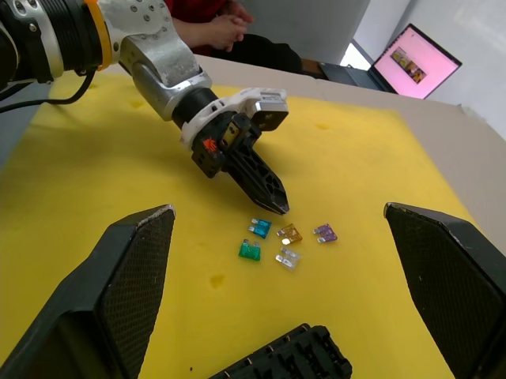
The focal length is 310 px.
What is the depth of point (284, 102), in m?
0.31
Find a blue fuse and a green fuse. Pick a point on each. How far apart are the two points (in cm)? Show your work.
Blue fuse: at (261, 229), depth ~ 28.1 cm
Green fuse: at (248, 252), depth ~ 26.1 cm
Gap across the image ~ 2.0 cm
Depth gap = 28.1 - 26.1 = 2.0 cm
Total distance = sqrt(gap across the image**2 + depth gap**2) = sqrt(2.0**2 + 2.0**2) = 2.8 cm
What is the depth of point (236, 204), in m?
0.30
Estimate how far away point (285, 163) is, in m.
0.36
